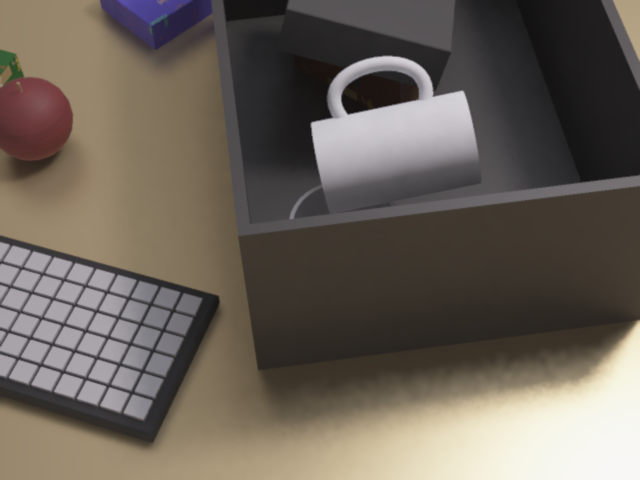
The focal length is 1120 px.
Prompt: What depth does the camera see the mug at 394,143 at?
Response: 0.792 metres.

Prompt: Identify the one closer to the camera: point 295,58 or point 481,306.
Response: Point 481,306.

Prompt: In this picture, how far from the camera is point 209,439?
Response: 0.824 metres.

Prompt: Depth of point 457,76 from the viewer?
Response: 1.036 metres.

Prompt: Estimate depth: point 137,19.
Response: 1.062 metres.

Prompt: Depth to point 614,338, please.
Response: 0.866 metres.

